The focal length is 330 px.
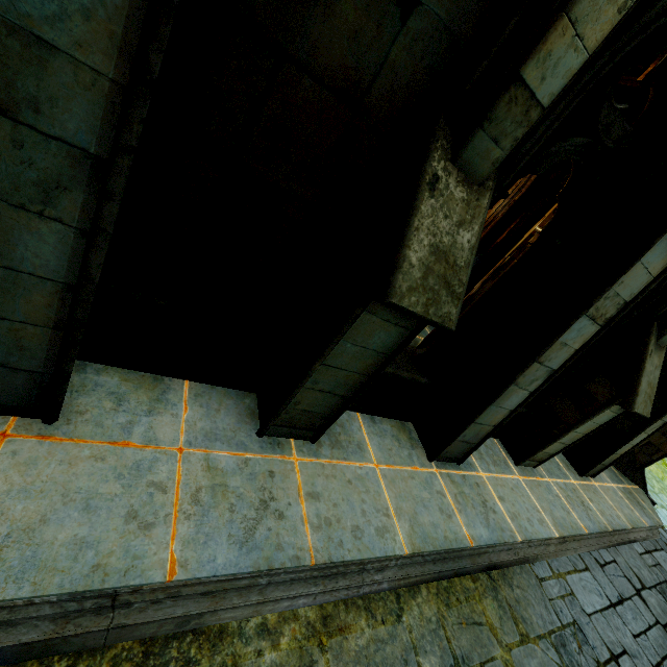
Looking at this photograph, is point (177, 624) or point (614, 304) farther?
point (614, 304)

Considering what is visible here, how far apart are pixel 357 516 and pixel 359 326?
199cm

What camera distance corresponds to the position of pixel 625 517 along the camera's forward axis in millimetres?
7137

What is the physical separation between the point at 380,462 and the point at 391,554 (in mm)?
1030

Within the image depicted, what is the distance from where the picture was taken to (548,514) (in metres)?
5.43

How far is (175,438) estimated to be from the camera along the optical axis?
2.86m

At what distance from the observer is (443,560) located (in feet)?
12.3

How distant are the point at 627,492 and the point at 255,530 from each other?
10089 mm

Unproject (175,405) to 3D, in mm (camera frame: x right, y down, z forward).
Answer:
(-1459, 669, 3082)

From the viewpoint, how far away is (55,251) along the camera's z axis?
1.82 m

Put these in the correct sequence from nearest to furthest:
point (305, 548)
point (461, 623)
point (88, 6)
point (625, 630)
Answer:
point (88, 6) < point (305, 548) < point (461, 623) < point (625, 630)

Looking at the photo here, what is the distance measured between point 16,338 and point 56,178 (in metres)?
1.04

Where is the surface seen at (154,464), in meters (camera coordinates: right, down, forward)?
(-1.40, 1.03, 2.62)

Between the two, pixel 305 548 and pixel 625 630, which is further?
pixel 625 630

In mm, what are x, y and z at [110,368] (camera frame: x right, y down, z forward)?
(-1995, 313, 2990)

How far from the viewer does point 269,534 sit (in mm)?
2727

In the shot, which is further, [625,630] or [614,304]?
[625,630]

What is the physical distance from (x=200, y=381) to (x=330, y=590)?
2.26 meters

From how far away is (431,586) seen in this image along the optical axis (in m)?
3.58

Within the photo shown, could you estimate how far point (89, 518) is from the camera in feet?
7.09

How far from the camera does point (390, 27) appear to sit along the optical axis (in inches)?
79.6

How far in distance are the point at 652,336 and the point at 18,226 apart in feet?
23.5

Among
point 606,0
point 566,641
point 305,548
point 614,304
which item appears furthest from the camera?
point 566,641
